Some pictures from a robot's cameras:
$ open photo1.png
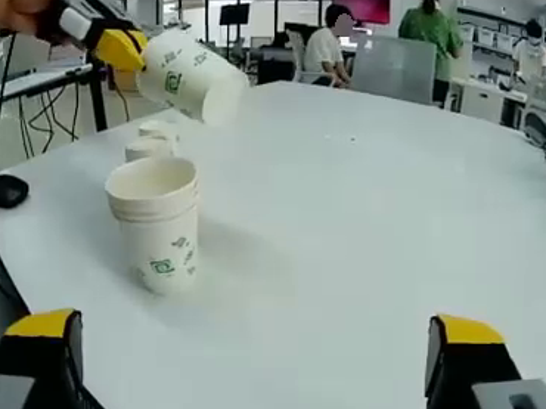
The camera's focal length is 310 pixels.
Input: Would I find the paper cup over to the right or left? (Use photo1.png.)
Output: left
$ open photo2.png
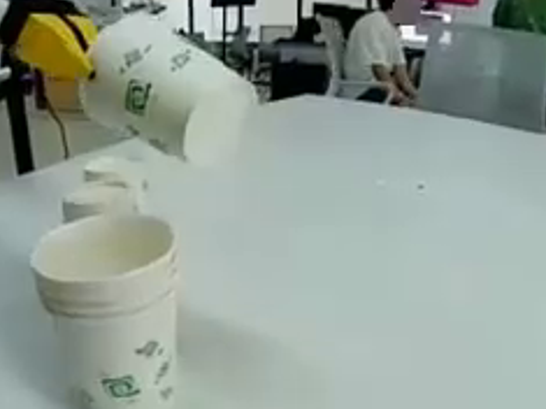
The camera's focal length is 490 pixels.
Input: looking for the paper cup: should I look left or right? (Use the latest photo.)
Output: left
